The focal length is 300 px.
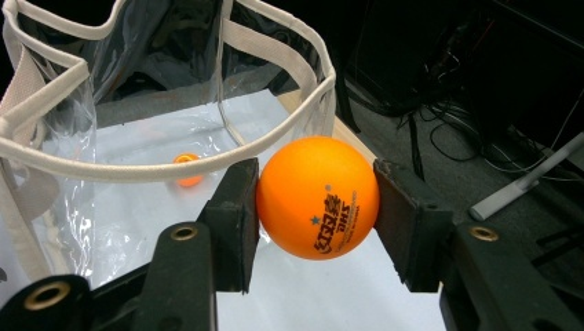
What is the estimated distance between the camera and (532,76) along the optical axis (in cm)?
121.2

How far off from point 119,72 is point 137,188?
5.38 inches

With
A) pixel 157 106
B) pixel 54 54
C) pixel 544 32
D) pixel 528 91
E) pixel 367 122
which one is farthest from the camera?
pixel 367 122

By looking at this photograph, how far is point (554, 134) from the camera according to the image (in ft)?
4.800

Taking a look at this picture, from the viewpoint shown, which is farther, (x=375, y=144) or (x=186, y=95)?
(x=375, y=144)

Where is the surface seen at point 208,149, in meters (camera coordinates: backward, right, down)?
(-0.427, -0.118, -0.022)

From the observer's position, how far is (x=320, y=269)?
34.2 cm

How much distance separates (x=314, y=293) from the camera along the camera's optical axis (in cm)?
32.4

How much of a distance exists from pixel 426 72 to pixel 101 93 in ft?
5.401

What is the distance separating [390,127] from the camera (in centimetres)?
158.0

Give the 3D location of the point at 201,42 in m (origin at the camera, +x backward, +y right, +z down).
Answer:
(-0.346, -0.104, -0.142)

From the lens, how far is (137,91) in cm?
36.4

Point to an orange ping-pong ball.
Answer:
(317,197)

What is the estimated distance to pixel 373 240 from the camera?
0.379 metres

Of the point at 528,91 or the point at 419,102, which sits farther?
the point at 419,102

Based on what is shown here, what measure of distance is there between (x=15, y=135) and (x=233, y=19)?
23.8 centimetres

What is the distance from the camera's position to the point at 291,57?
0.321 metres

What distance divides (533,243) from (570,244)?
43.8cm
